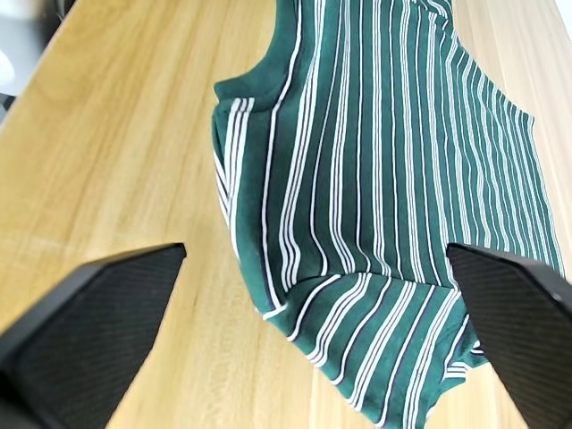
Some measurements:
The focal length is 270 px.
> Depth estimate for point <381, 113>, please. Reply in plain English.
Looking through the camera, point <381, 113> is about 0.242 m away.
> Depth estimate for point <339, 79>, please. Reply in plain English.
Looking through the camera, point <339, 79> is about 0.216 m away.
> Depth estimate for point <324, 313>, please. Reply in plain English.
Looking through the camera, point <324, 313> is about 0.165 m away.
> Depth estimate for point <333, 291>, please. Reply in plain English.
Looking through the camera, point <333, 291> is about 0.170 m away.
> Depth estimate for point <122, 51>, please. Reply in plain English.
Looking through the camera, point <122, 51> is about 0.150 m away.
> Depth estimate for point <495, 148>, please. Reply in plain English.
Looking through the camera, point <495, 148> is about 0.335 m away.
